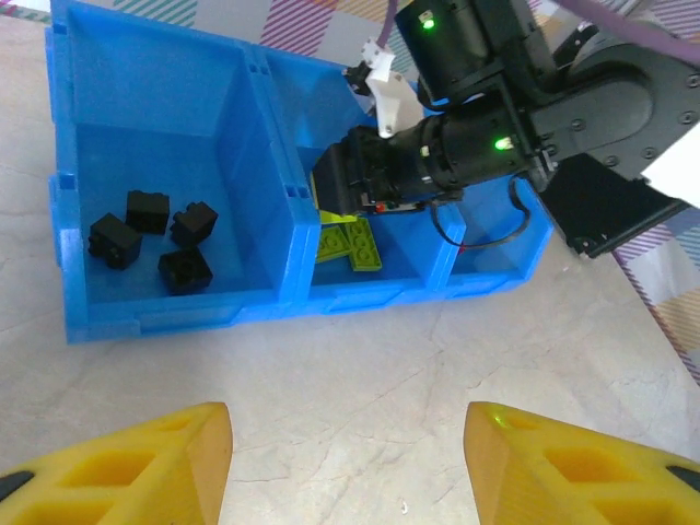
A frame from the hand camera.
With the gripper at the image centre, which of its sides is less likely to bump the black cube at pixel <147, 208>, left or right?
Right
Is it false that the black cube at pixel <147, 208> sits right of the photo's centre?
Yes
